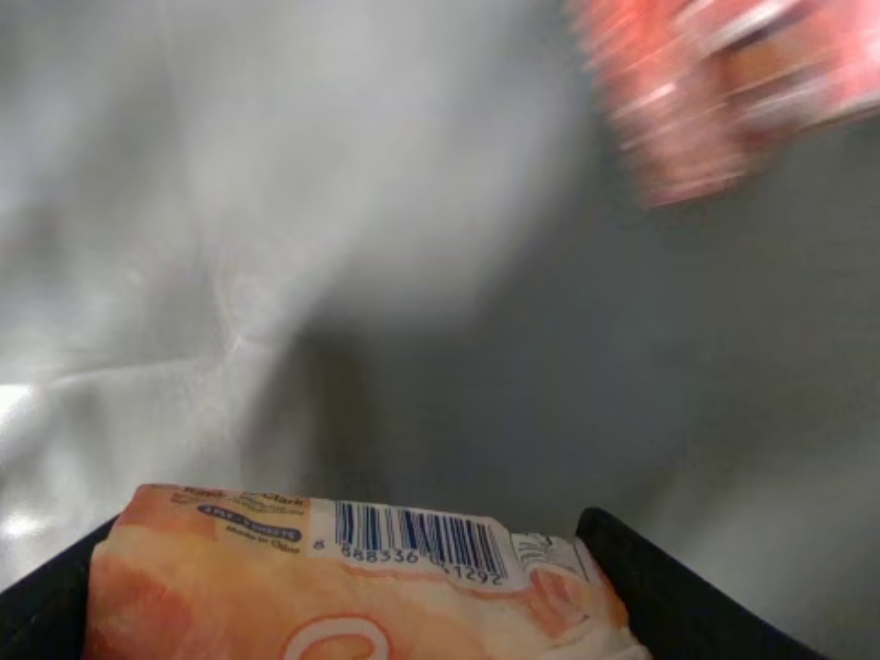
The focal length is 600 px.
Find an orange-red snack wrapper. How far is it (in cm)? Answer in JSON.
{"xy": [237, 574], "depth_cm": 6.6}
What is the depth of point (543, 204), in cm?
11.0
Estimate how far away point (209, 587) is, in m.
0.07
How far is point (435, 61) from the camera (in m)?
0.10
